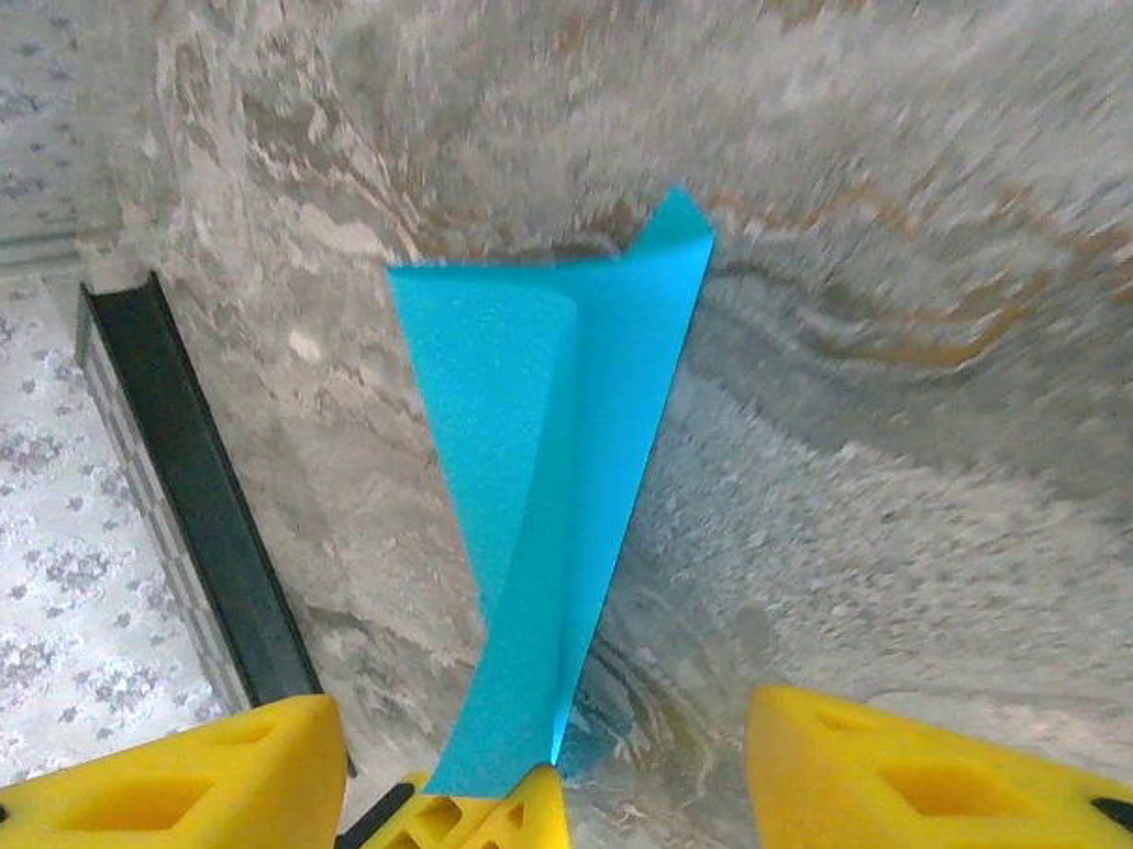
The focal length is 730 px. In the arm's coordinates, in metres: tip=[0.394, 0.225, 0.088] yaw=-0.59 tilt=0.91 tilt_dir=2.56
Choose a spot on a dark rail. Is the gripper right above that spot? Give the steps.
Dark rail: pixel (199, 503)
Spot straight below the gripper: (848, 537)
Offset right in the picture ≈ -0.395 m
Offset up in the picture ≈ -0.154 m (as if seen from straight overhead; perspective puts the point's pixel above the landing spot)
Picture right, in the arm's axes = (cos(yaw), sin(yaw)) = (cos(-0.59), sin(-0.59)) = (0.831, -0.556)
Picture up, in the arm's axes = (-sin(yaw), cos(yaw)) = (0.556, 0.831)
Move = offset right × picture right + offset up × picture up = -0.395 × (0.831, -0.556) + (-0.154) × (0.556, 0.831) = (-0.414, 0.092) m
New position = tip + move = (0.394, 0.225) + (-0.414, 0.092) = (-0.020, 0.317) m
Length of the move = √((-0.414)² + 0.092²) = 0.424 m
Lined up (within 0.02 m)? 0.424 ≥ 0.02, so no
